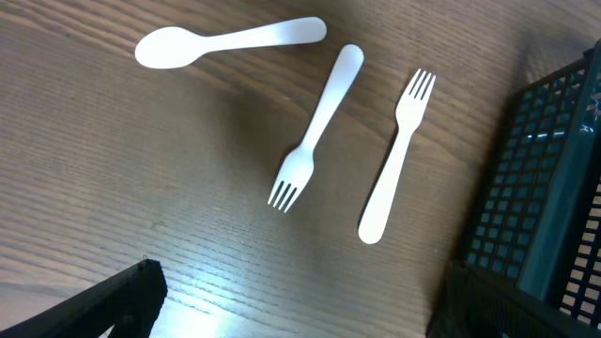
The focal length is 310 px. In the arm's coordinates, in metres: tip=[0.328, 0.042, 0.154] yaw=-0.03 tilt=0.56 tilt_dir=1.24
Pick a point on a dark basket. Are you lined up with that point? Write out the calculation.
Dark basket: at (531, 239)
Going straight down, the gripper lands at: (266, 223)
Error right in the picture ≈ 0.176 m
Error up in the picture ≈ -0.006 m
Picture right, in the arm's axes = (cos(yaw), sin(yaw)) = (cos(-0.03), sin(-0.03)) = (1.000, -0.030)
Picture up, in the arm's axes = (-sin(yaw), cos(yaw)) = (0.030, 1.000)
Move = error right × picture right + error up × picture up = 0.176 × (1.000, -0.030) + (-0.006) × (0.030, 1.000) = (0.176, -0.011) m
New position = tip + move = (0.328, 0.042) + (0.176, -0.011) = (0.504, 0.031) m
Length of the move = √(0.176² + (-0.011)²) = 0.176 m
Lined up (within 0.02 m)? 0.176 ≥ 0.02, so no
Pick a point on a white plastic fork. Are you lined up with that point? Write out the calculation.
White plastic fork: at (411, 104)
Going straight down, the gripper lands at: (266, 223)
Error right in the picture ≈ 0.132 m
Error up in the picture ≈ 0.108 m
Picture right, in the arm's axes = (cos(yaw), sin(yaw)) = (cos(-0.03), sin(-0.03)) = (1.000, -0.030)
Picture up, in the arm's axes = (-sin(yaw), cos(yaw)) = (0.030, 1.000)
Move = error right × picture right + error up × picture up = 0.132 × (1.000, -0.030) + 0.108 × (0.030, 1.000) = (0.135, 0.104) m
New position = tip + move = (0.328, 0.042) + (0.135, 0.104) = (0.463, 0.146) m
Length of the move = √(0.135² + 0.104²) = 0.170 m
Lined up (within 0.02 m)? 0.170 ≥ 0.02, so no
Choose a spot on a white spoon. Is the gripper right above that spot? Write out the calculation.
White spoon: at (170, 48)
Going straight down, the gripper lands at: (266, 223)
Error right in the picture ≈ -0.081 m
Error up in the picture ≈ 0.143 m
Picture right, in the arm's axes = (cos(yaw), sin(yaw)) = (cos(-0.03), sin(-0.03)) = (1.000, -0.030)
Picture up, in the arm's axes = (-sin(yaw), cos(yaw)) = (0.030, 1.000)
Move = error right × picture right + error up × picture up = -0.081 × (1.000, -0.030) + 0.143 × (0.030, 1.000) = (-0.077, 0.145) m
New position = tip + move = (0.328, 0.042) + (-0.077, 0.145) = (0.251, 0.187) m
Length of the move = √((-0.077)² + 0.145²) = 0.164 m
Lined up (within 0.02 m)? 0.164 ≥ 0.02, so no
